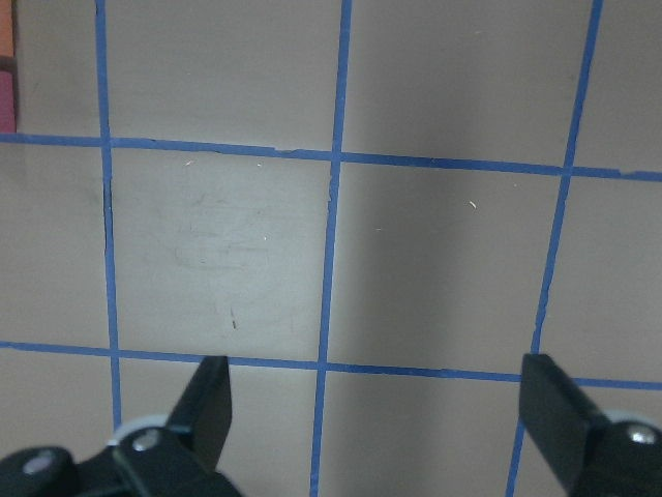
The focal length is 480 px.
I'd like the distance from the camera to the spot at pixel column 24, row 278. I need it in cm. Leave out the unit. 53.2
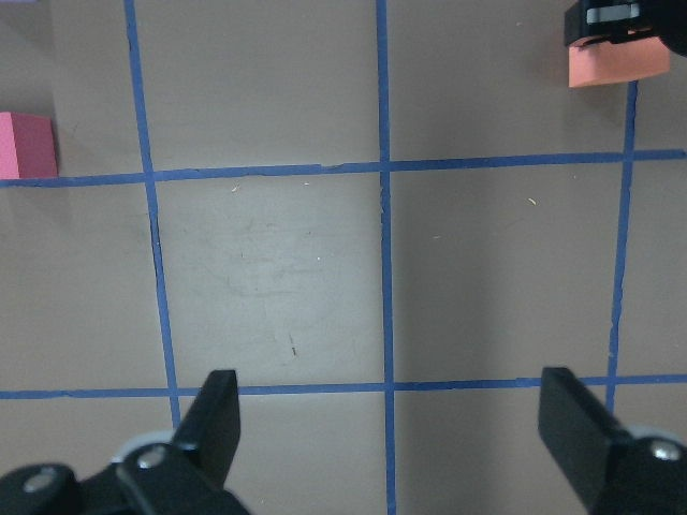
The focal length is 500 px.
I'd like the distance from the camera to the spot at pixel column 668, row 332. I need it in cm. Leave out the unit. 52.7
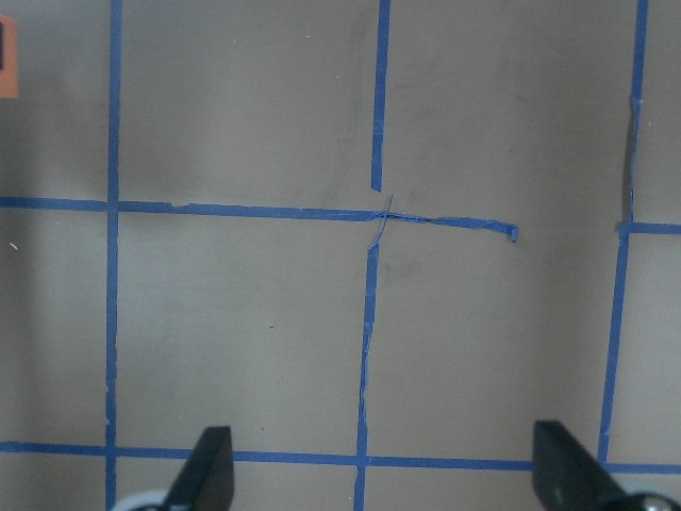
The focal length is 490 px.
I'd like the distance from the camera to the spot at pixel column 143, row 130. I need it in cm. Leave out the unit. 45.5
